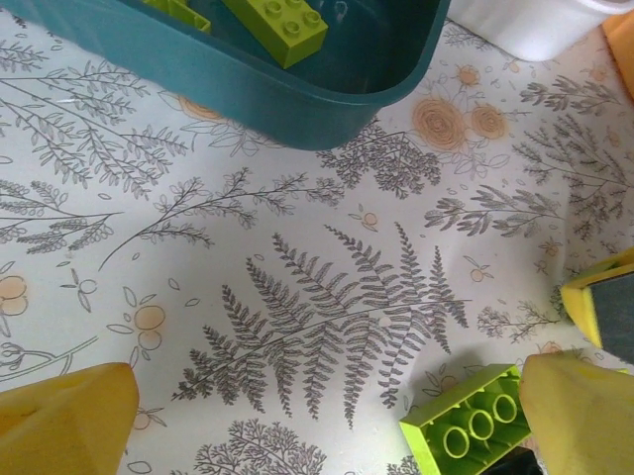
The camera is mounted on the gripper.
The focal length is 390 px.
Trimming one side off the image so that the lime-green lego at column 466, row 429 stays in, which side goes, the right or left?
Left

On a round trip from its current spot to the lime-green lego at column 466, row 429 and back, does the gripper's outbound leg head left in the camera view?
No

